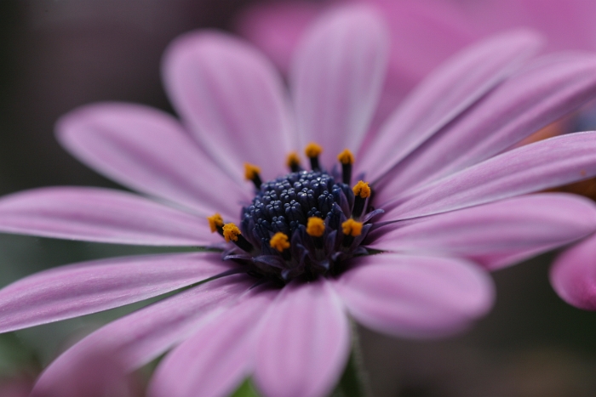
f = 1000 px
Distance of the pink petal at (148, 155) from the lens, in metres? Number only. 0.089
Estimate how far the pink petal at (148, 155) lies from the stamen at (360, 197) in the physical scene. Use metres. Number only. 0.021
